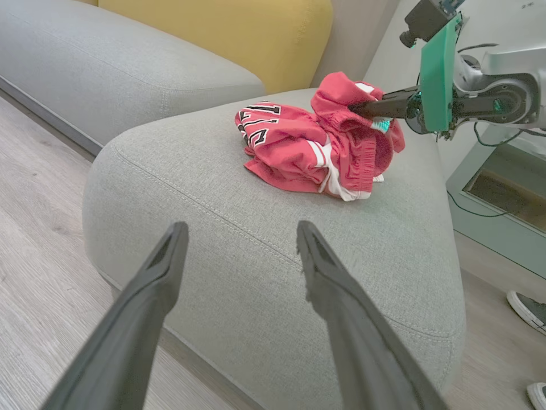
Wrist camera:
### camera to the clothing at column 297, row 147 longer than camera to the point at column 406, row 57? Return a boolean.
false

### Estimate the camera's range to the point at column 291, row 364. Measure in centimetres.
32.6 centimetres

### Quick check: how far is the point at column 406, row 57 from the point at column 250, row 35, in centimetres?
70.0 centimetres

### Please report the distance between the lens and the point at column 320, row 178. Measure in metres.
0.360 metres

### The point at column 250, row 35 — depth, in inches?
40.8 inches

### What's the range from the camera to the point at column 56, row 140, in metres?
0.872 metres

